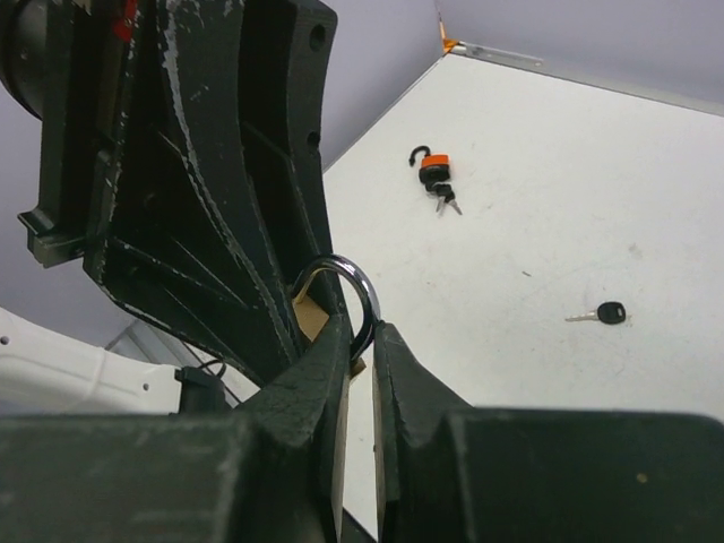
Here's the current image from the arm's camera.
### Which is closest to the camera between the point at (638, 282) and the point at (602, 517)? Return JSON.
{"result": "point at (602, 517)"}

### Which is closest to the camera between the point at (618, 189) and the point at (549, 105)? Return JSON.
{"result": "point at (618, 189)"}

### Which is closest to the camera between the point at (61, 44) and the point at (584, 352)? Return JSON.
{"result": "point at (61, 44)"}

